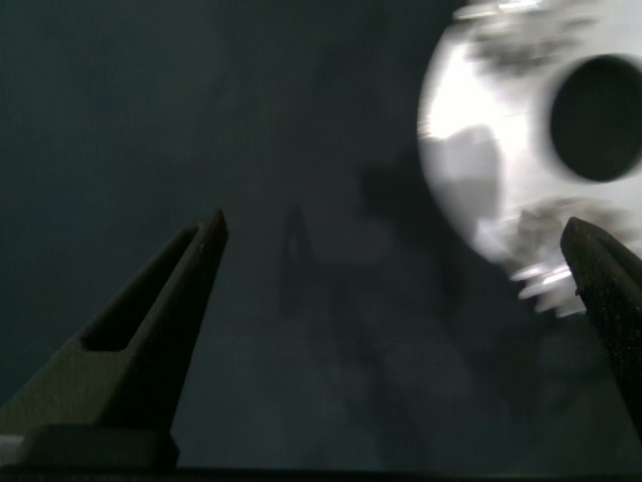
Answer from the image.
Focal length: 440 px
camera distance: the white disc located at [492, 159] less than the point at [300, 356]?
yes

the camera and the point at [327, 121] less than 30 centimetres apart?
yes

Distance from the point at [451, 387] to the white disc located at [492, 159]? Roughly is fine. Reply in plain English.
In the real scene, the white disc located at [492, 159] and the point at [451, 387] are separated by 11 centimetres, point to point.

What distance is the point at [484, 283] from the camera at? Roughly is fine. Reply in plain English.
The point at [484, 283] sits 19 centimetres from the camera.

